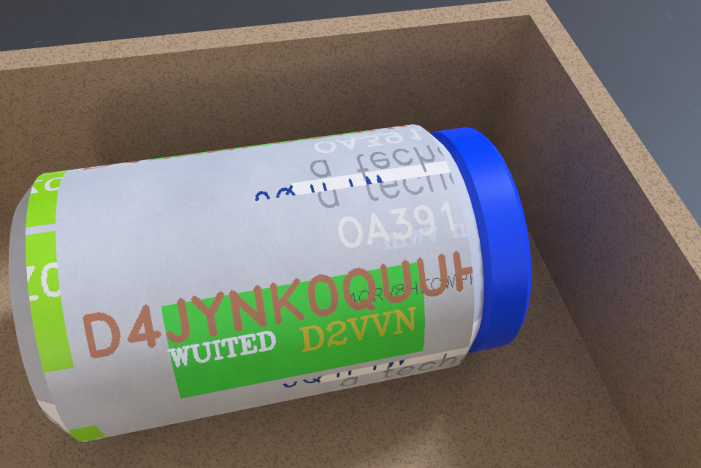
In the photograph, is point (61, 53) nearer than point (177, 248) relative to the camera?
No

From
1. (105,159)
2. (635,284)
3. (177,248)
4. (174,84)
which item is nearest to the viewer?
(177,248)

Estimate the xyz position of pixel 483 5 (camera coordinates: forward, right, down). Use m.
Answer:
(0.256, 0.050, -0.087)

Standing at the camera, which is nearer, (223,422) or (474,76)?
(223,422)

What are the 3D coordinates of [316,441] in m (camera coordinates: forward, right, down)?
(0.225, -0.011, 0.069)

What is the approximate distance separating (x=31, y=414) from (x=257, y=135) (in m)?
0.130

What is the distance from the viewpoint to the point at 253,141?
0.272 m

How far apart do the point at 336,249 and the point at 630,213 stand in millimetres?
97

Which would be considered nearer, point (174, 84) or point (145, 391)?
point (145, 391)

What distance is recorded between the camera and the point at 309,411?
9.10 inches

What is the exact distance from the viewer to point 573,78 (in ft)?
0.764

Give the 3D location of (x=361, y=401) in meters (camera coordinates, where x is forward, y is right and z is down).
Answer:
(0.234, 0.004, 0.058)

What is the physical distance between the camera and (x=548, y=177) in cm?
25.9

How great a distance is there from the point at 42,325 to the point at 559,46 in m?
0.193

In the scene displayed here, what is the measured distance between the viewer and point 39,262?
0.168 m

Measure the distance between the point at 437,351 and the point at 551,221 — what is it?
93 millimetres

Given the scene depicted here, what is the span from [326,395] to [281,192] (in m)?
0.085

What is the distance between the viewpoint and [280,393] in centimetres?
19.4

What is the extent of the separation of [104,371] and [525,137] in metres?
0.184

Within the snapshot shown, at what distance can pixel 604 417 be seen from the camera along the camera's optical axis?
0.772 feet

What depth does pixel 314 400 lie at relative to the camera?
0.234 meters

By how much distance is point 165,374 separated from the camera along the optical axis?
6.93 inches

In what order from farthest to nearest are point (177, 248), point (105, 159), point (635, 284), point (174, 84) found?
point (105, 159)
point (174, 84)
point (635, 284)
point (177, 248)
